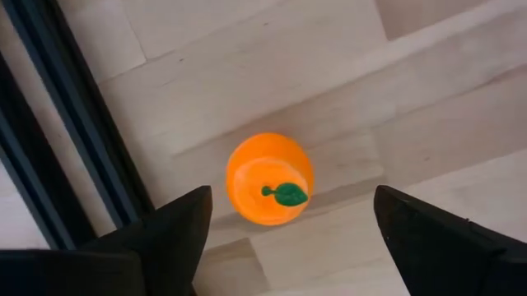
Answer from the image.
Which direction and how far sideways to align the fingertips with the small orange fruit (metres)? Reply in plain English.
0.008 metres left.

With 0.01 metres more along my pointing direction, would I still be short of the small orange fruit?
Yes.

